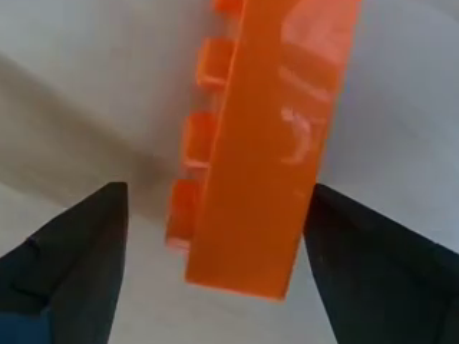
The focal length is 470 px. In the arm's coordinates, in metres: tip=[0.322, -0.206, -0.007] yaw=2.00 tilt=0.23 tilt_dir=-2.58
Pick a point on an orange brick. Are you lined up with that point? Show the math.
Orange brick: at (271, 115)
Where the gripper would land: (224, 207)
Error right in the image ≈ 0.007 m
Error up in the image ≈ 0.023 m
Image right, in the arm's axes = (cos(yaw), sin(yaw)) = (cos(2.00), sin(2.00)) = (-0.416, 0.909)
Image up, in the arm's axes = (-sin(yaw), cos(yaw)) = (-0.909, -0.416)
Move = error right * image right + error up * image up = 0.007 * (-0.416, 0.909) + 0.023 * (-0.909, -0.416) = (-0.024, -0.003) m
Target = tip + move = (0.322, -0.206) + (-0.024, -0.003) = (0.298, -0.209) m
Distance to move = sqrt((-0.024)^2 + (-0.003)^2) = 0.024 m
Lined up (within 0.02 m)? 0.024 >= 0.02, so no
